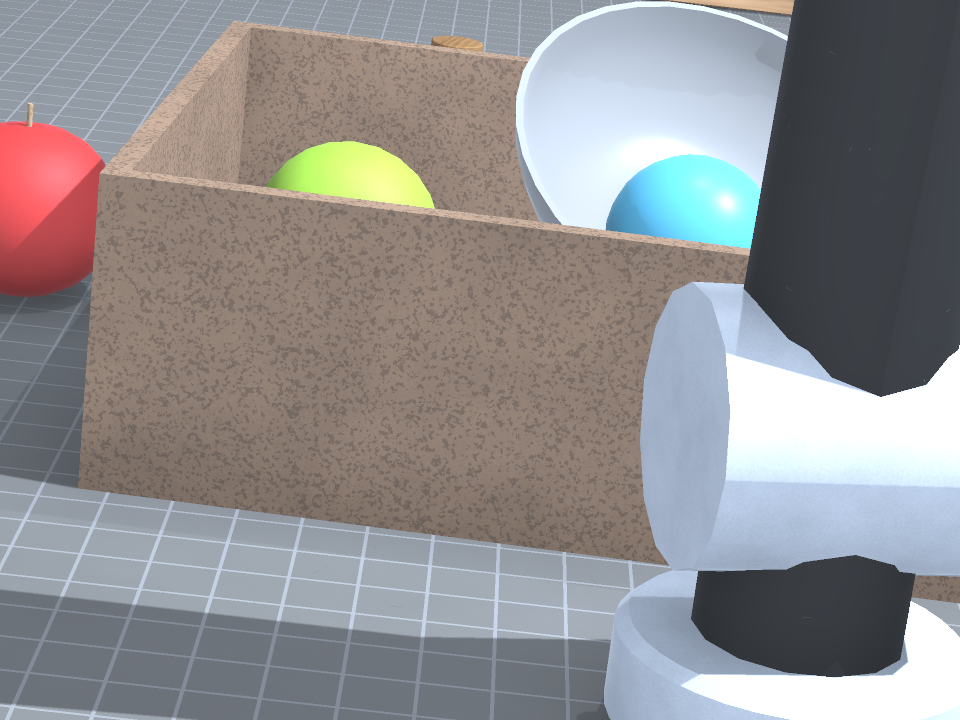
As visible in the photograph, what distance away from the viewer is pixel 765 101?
1078 millimetres

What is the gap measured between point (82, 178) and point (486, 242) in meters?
0.28

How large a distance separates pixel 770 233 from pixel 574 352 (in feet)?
0.59

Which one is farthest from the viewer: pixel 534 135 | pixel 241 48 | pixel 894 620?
pixel 241 48

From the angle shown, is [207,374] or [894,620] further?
[207,374]

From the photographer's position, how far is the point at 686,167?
97.5cm

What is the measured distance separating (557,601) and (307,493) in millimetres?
106

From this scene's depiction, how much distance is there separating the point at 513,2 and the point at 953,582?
1.13 metres

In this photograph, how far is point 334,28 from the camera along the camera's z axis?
5.962 ft

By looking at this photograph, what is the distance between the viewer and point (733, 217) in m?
0.96

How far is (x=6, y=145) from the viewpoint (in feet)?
3.68

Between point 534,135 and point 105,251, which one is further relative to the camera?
point 534,135

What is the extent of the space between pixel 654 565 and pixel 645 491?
0.433 ft

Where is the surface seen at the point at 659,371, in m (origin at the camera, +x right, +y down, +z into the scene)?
(0.056, 0.004, 0.801)

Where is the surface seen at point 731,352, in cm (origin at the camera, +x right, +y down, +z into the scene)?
(7.2, -0.2, 74.0)

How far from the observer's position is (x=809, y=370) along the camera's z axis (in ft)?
2.44

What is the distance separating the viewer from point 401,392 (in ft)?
3.04

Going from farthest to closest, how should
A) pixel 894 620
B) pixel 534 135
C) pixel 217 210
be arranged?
pixel 534 135 → pixel 217 210 → pixel 894 620

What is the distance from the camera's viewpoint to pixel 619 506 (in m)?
0.93

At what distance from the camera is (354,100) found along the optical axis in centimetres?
119.1

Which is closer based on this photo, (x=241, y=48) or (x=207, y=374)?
(x=207, y=374)

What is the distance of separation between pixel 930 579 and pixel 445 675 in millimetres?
205

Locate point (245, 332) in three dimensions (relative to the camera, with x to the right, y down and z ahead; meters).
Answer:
(-0.084, -0.010, 0.923)
